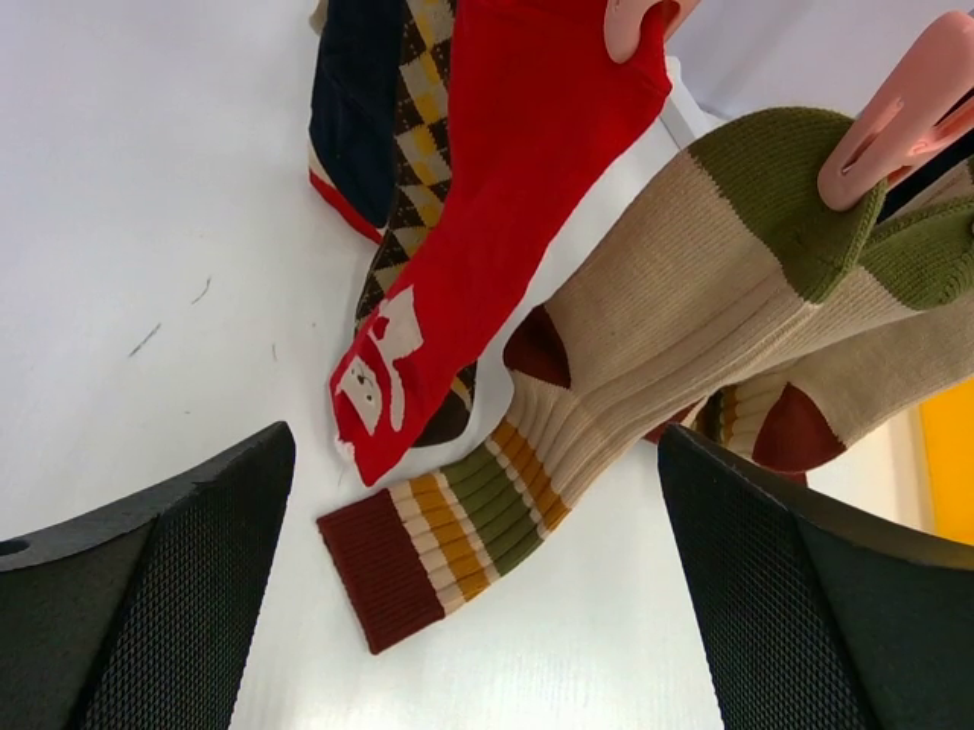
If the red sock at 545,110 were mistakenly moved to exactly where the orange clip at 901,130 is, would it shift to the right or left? right
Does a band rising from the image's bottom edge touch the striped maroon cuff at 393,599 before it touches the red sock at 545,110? yes
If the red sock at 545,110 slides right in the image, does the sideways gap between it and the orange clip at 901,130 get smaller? yes
